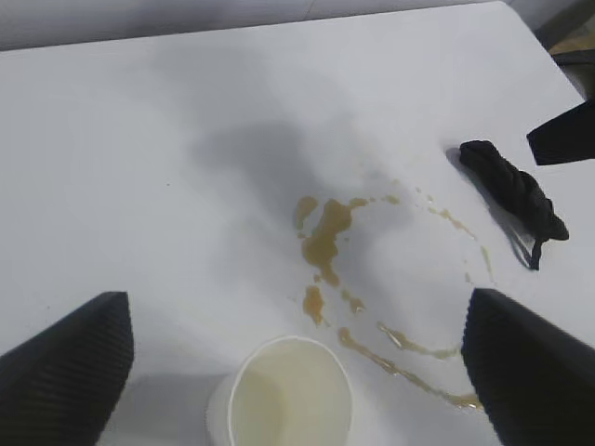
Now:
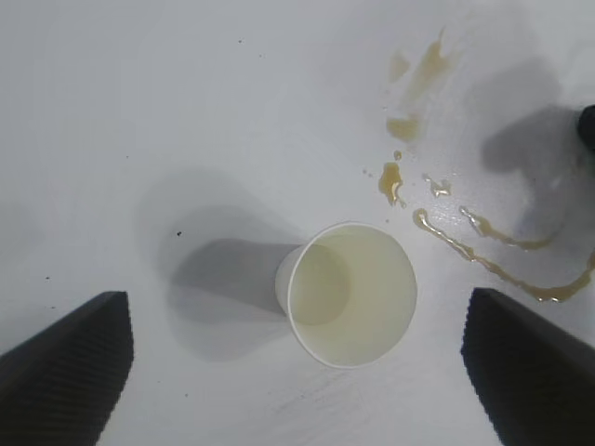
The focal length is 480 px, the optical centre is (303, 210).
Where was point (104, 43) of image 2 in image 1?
[31, 187]
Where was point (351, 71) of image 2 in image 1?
[268, 206]
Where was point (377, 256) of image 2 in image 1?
[312, 373]
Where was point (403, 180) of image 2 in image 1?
[325, 301]
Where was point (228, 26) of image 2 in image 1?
[154, 170]
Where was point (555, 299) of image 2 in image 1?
[472, 405]
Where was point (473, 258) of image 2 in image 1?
[396, 371]
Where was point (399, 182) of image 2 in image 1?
[321, 303]
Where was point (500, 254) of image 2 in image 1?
[418, 365]
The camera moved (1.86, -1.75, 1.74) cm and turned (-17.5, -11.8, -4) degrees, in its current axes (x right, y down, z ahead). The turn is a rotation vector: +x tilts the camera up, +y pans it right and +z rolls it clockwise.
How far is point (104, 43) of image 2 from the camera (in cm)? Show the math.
Match in image 1: (31, 187)
Lens distortion: small
With the camera's turn undone = (31, 187) rotated by (17.5, 11.8, 4) degrees = (144, 26)
Shift in x = 144 - 104 = 40 px
Pixels from centre = 144 - 303 = -159 px
Depth = (focal length * move right - pixels from centre * move ahead) / shift = (480 * 1.86 - (-159) * 1.74) / 40 = (892.8 - (-276.66)) / 40 = 1169.46 / 40 = 29.2 cm
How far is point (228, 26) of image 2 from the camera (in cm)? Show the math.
Match in image 1: (154, 170)
Lens distortion: small
With the camera's turn undone = (154, 170) rotated by (17.5, 11.8, 4) degrees = (259, 11)
Shift in x = 259 - 228 = 31 px
Pixels from centre = 259 - 303 = -44 px
Depth = (focal length * move right - pixels from centre * move ahead) / shift = (480 * 1.86 - (-44) * 1.74) / 31 = (892.8 - (-76.56)) / 31 = 969.36 / 31 = 31.3 cm
